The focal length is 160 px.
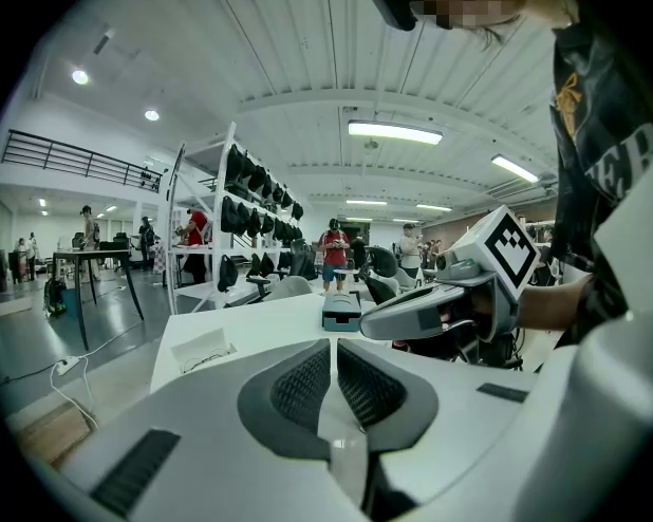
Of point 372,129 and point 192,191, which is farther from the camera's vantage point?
point 372,129

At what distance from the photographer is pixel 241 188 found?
1.425 m

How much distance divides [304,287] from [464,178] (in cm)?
417.5

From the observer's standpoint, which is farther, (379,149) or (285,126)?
(379,149)

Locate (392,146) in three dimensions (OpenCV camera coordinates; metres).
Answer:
(1.131, -1.990, 2.283)

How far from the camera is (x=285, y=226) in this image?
83.04 inches

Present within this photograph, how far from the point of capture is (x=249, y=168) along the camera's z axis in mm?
1151

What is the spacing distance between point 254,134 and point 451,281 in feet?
10.352

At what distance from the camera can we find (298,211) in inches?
105.47

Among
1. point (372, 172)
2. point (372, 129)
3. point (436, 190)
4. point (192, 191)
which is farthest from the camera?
point (436, 190)

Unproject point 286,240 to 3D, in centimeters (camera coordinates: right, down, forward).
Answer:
(-56.6, -29.4, 223.6)

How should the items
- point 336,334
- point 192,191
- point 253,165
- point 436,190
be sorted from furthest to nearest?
point 436,190
point 253,165
point 192,191
point 336,334

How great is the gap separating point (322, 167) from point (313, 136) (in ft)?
3.217

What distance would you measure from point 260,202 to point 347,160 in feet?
7.025

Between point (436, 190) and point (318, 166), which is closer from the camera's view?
point (318, 166)

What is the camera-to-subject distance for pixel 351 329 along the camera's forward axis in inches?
22.22

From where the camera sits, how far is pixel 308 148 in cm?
259.1

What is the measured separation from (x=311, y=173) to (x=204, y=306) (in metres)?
3.233

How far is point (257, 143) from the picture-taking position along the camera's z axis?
233.3 cm

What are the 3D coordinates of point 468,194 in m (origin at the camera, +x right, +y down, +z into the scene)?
(4.032, -1.884, 3.420)

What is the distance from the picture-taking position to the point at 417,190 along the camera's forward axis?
3906mm

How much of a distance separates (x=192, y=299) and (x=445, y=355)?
5.351 ft

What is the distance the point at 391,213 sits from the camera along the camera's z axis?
469.0 cm
